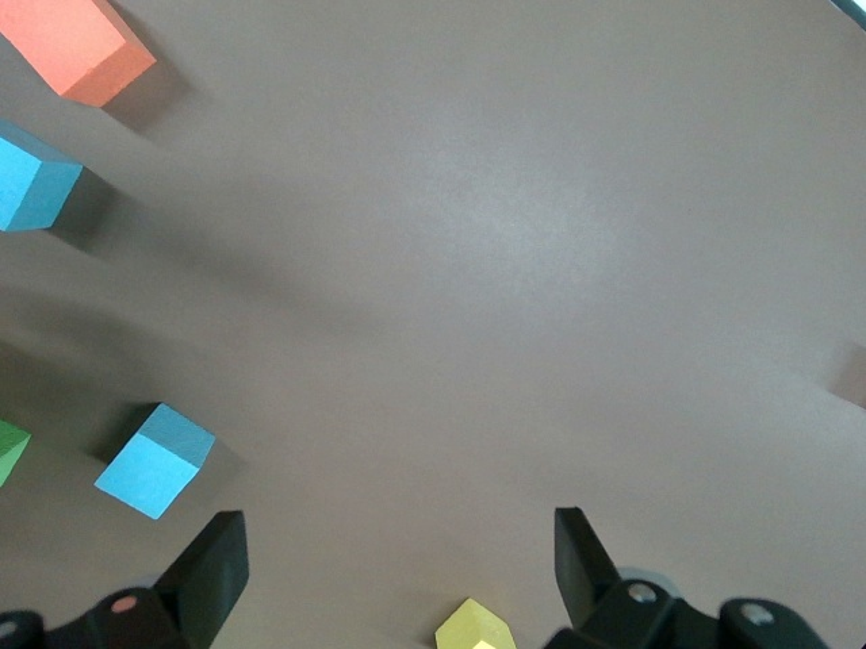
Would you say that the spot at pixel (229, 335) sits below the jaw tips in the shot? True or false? false
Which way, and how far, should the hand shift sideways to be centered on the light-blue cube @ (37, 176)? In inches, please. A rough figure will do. left 11 inches
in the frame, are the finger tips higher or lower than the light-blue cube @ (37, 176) lower
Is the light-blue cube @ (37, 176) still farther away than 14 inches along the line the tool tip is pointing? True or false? false
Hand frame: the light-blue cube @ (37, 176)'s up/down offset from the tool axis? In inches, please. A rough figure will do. up 6 inches
